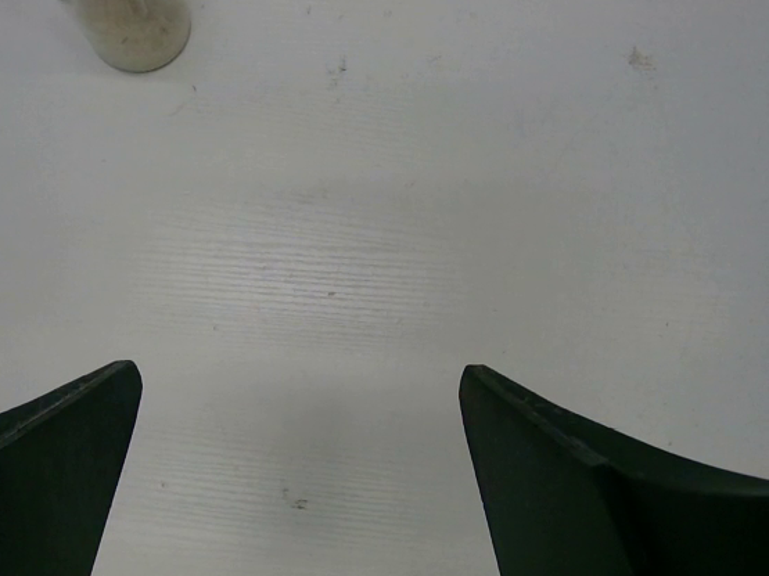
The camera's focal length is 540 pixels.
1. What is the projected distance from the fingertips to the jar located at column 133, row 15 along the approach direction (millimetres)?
About 224 mm
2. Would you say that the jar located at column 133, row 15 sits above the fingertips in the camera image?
Yes
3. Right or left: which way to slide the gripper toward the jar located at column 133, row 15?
Left
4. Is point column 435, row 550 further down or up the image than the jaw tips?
Down
